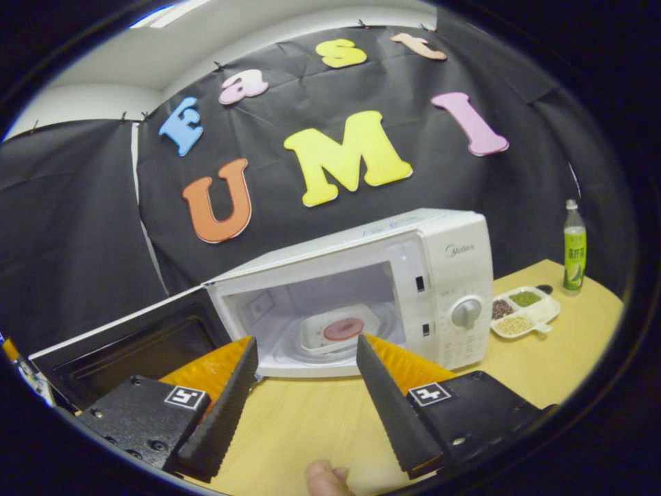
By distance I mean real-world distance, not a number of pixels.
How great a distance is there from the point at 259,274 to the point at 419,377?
27.0 centimetres

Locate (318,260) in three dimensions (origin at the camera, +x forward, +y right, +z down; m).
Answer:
(0.287, -0.015, 0.019)

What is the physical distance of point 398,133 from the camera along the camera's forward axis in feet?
2.030

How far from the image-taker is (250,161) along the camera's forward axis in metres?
0.717

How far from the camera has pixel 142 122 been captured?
0.727m

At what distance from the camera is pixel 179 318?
0.837 ft

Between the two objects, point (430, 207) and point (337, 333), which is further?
point (430, 207)

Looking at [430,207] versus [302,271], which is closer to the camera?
[302,271]

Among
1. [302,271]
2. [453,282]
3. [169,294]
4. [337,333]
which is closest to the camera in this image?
[453,282]

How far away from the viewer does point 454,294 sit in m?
0.226

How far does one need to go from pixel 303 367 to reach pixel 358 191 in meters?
0.572

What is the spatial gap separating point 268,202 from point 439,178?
58.3 centimetres

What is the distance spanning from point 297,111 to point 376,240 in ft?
2.281

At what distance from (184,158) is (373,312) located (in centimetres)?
99.1

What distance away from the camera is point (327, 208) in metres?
0.702

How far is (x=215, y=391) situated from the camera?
66 millimetres

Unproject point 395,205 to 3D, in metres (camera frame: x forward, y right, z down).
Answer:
(0.666, 0.208, -0.149)

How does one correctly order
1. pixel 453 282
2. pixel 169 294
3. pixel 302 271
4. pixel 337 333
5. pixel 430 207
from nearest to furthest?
pixel 453 282
pixel 302 271
pixel 337 333
pixel 430 207
pixel 169 294

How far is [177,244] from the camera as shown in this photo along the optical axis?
0.817 m

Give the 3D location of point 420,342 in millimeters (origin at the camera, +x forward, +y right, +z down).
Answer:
(277, 137, 152)

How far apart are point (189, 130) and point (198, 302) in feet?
3.056

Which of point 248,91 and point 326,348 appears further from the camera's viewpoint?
point 248,91

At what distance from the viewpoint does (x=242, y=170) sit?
2.378ft
